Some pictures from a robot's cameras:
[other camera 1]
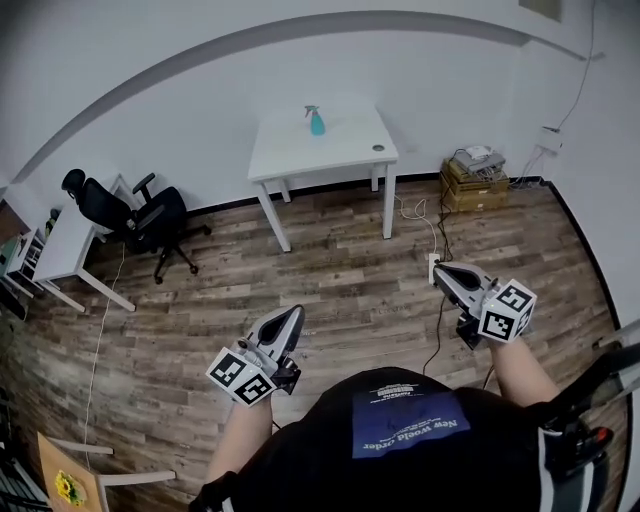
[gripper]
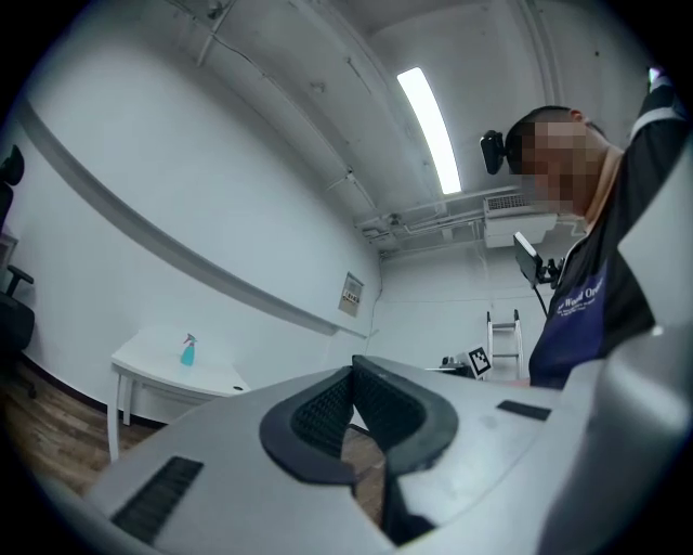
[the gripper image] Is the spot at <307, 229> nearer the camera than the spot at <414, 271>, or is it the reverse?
the spot at <307, 229>

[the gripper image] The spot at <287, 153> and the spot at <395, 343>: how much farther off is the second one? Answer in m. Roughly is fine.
roughly 0.7 m

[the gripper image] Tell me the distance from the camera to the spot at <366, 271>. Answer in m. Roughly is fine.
roughly 2.8 m

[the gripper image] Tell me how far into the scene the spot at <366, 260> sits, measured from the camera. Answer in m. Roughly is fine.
roughly 2.8 m

